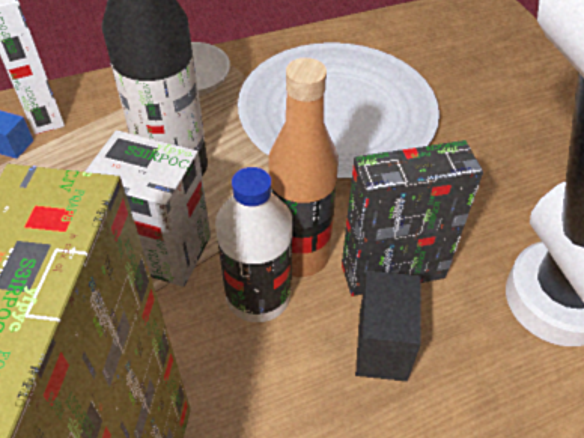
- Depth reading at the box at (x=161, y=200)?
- 516 millimetres.
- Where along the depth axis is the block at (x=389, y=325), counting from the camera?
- 509 millimetres.
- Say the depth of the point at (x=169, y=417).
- 467 millimetres.
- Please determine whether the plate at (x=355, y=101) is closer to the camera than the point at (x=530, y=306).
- No.
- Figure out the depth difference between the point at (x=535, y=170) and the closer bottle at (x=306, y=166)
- 209 millimetres.
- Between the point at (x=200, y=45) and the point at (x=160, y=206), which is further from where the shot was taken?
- The point at (x=200, y=45).
